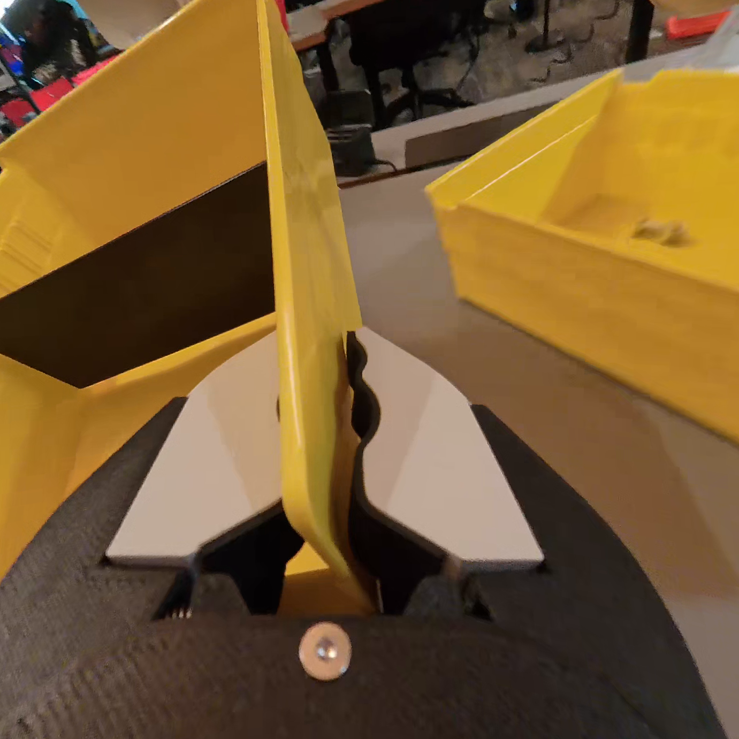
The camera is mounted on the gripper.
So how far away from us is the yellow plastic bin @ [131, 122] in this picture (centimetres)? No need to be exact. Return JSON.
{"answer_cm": 25}
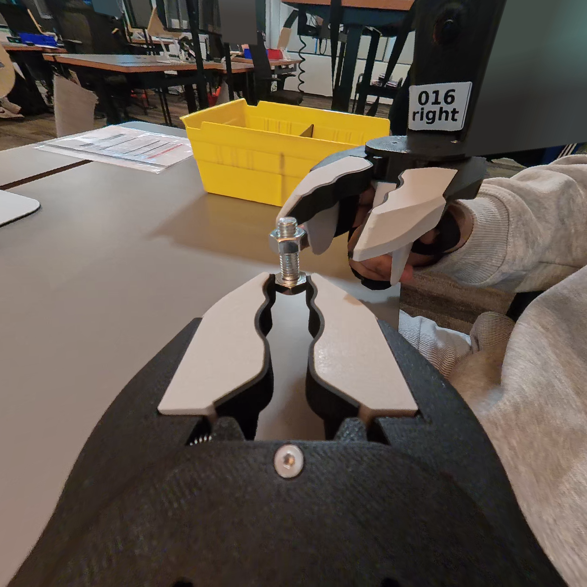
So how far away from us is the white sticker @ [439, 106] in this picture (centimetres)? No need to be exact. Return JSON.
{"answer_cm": 17}
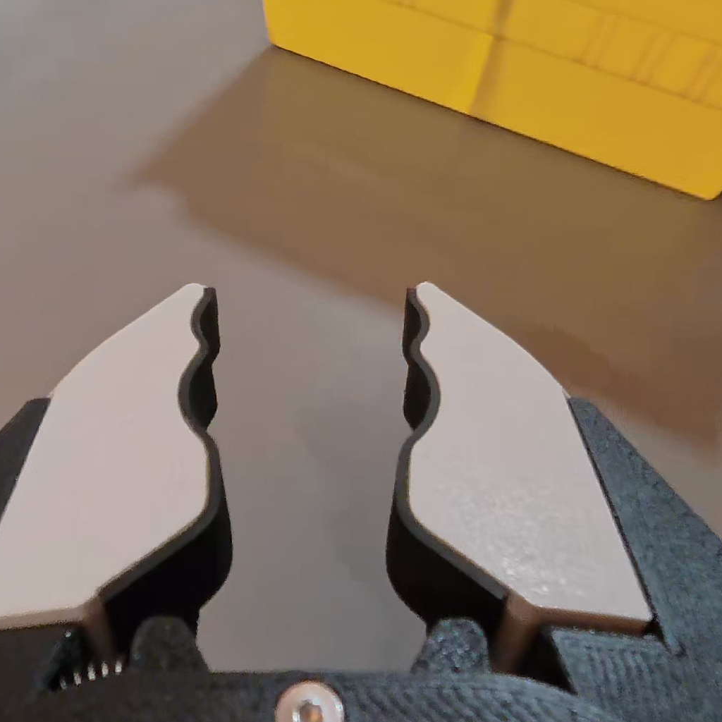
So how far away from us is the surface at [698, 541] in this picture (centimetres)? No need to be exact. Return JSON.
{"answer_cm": 7}
